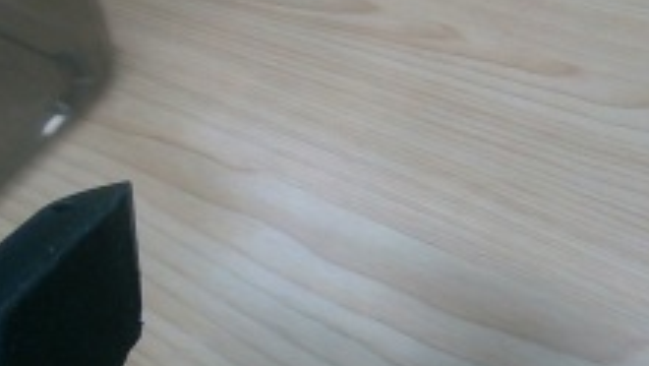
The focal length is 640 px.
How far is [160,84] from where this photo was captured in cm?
25.0

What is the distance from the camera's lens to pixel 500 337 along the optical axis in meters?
0.18

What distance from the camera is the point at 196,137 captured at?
0.23m

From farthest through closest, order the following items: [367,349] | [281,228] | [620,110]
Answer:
1. [620,110]
2. [281,228]
3. [367,349]

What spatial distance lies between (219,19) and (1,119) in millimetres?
94

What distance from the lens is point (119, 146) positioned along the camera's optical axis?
233 mm

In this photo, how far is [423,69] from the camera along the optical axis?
0.25 m

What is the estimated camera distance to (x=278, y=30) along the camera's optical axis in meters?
0.26

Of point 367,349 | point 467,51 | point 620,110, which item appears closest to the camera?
point 367,349

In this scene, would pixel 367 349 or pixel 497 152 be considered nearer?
pixel 367 349

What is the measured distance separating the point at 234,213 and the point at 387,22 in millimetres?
106

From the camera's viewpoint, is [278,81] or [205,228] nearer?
[205,228]

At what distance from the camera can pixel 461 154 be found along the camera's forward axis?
0.22 metres

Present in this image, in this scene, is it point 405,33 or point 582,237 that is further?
point 405,33

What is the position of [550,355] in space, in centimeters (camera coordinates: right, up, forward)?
(6.4, -4.9, 18.1)

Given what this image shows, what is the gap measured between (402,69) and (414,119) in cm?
2.5

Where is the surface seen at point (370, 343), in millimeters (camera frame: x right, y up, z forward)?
(13, -47, 186)

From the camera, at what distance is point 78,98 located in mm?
248

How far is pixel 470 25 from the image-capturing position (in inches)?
10.21

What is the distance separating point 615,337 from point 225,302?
0.377 ft

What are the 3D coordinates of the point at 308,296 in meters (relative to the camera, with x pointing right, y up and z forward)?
(-0.005, -0.035, 0.195)

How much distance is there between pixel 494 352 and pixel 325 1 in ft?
0.53

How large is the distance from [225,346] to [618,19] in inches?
7.83
